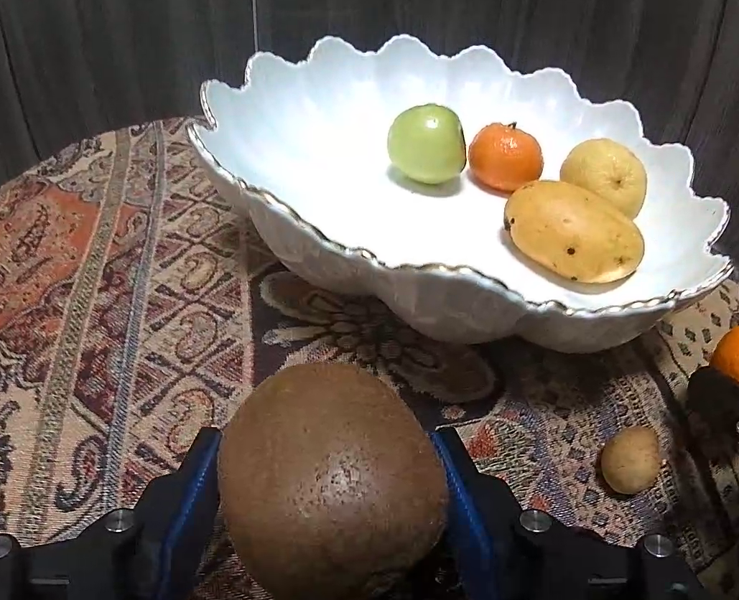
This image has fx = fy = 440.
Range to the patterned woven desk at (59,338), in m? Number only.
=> 0.162
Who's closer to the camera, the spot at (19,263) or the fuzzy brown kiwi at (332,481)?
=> fuzzy brown kiwi at (332,481)
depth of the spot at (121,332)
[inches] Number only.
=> 6.7
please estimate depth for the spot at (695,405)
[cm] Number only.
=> 14.1
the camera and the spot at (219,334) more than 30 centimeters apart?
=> No.
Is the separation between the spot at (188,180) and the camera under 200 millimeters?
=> No.
